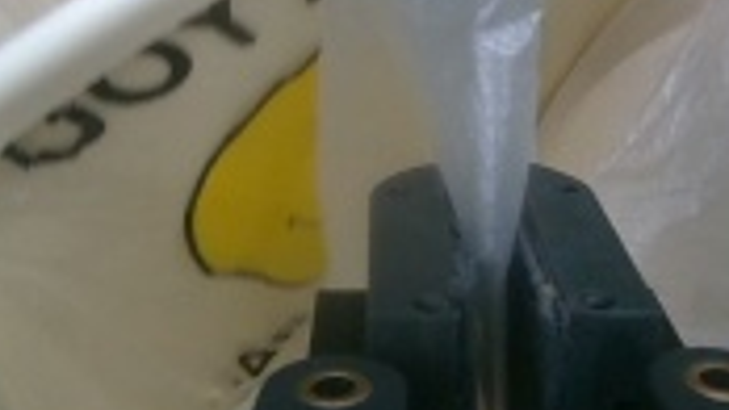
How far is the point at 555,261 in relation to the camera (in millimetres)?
84

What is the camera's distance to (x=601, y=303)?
0.254ft

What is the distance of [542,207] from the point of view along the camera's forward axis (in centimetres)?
9.5

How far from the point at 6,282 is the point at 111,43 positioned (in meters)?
0.040

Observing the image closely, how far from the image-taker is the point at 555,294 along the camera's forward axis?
79 mm

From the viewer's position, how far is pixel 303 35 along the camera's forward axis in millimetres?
158

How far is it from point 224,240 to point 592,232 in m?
0.109

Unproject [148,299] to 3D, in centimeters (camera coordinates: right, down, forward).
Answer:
(-4.3, 1.9, 18.3)

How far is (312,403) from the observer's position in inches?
2.69

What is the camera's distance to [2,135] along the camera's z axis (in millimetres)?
132

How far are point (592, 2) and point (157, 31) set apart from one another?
9.9 centimetres

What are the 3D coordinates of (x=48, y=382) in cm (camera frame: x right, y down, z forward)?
(-5.3, 3.0, 15.7)

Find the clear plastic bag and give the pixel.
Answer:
[454,64]

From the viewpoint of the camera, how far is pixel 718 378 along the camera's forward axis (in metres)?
0.071
